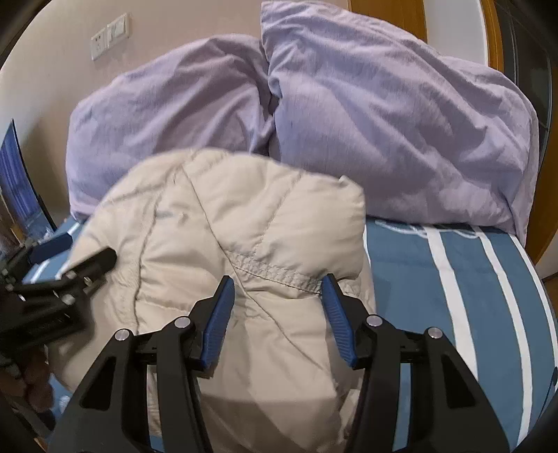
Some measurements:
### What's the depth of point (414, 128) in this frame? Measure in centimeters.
It's roughly 22.1 centimeters from the lens.

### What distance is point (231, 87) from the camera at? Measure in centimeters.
Point (231, 87) sits about 30.0 centimeters away.

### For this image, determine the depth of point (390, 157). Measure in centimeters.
It's about 24.4 centimeters away.

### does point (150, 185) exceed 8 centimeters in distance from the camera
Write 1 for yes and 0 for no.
1

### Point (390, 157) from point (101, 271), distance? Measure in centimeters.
I get 32.3 centimeters.

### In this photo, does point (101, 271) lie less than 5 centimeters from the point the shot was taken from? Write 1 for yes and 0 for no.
0

